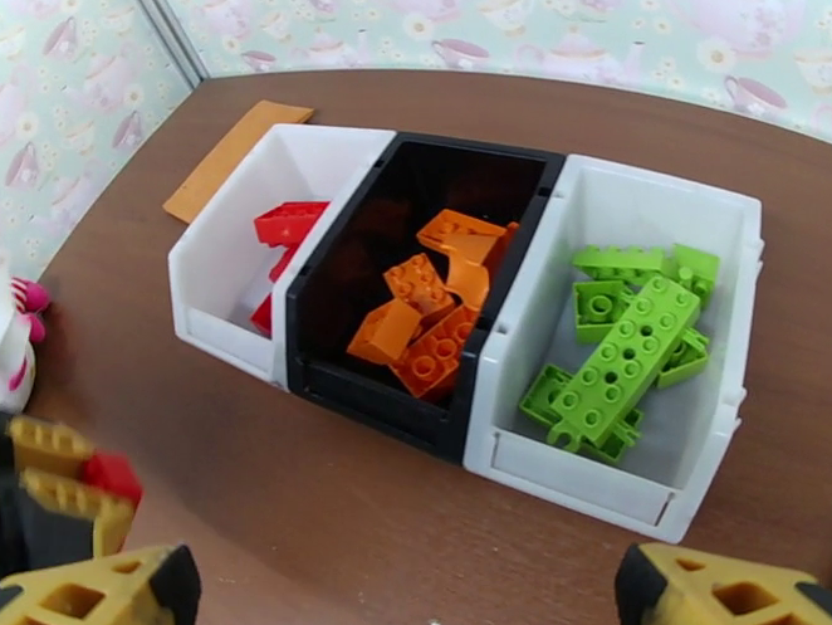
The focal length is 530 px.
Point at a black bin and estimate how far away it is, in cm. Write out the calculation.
Position in the image: (426, 175)
Endpoints: (359, 421), (455, 140)
Apparent size = sqrt((455 - 359)^2 + (421 - 140)^2) = 297 px
True size: about 18.2 cm
Depth = focal length * true size / apparent size = 530 * 18.2 / 297 = 32.5 cm
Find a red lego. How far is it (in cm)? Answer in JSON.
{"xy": [287, 223], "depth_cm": 36.1}
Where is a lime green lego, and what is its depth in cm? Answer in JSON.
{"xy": [635, 350], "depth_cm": 25.8}
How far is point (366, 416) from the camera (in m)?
0.293
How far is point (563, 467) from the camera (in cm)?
23.6
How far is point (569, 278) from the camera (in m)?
0.317
